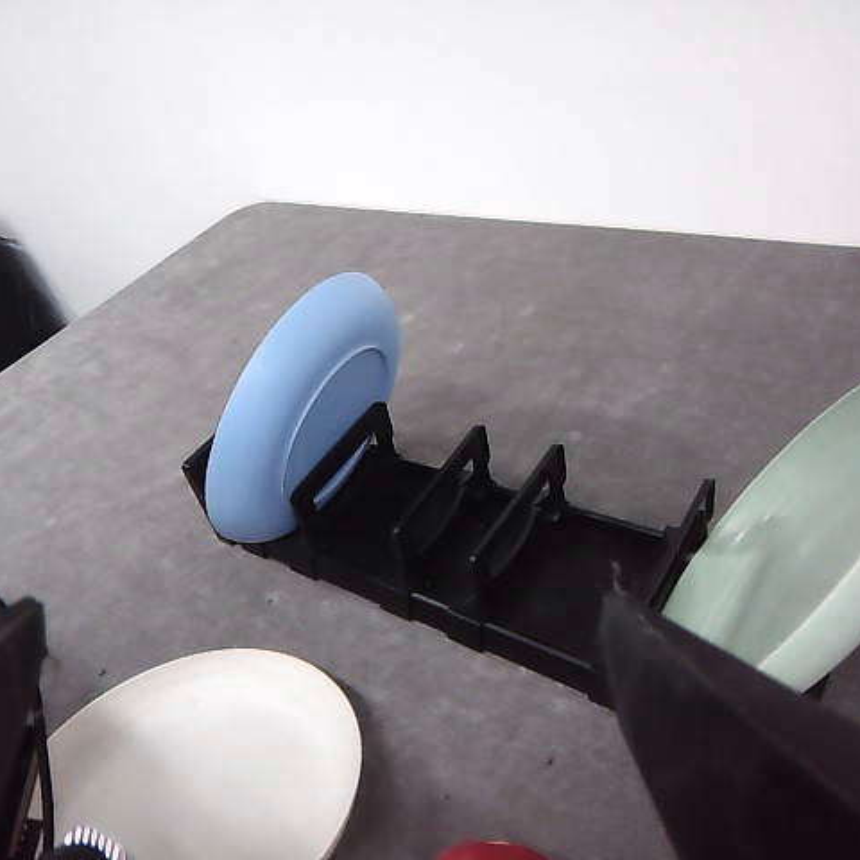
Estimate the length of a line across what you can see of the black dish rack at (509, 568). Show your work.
True span ≈ 22.6 cm
Edges: (329, 452), (667, 596)
Span in pixels = √((667 − 329)² + (596 − 452)²) = 367 px
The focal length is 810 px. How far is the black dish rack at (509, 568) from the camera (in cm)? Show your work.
Distance = focal length × true span / span in pixels = 810 × 22.6 / 367 = 49.9 cm
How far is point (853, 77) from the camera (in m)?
0.60
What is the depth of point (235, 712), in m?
0.49
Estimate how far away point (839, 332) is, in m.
0.60
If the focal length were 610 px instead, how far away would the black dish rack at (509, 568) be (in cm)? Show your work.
Distance = focal length × true span / span in pixels = 610 × 22.6 / 367 = 37.6 cm
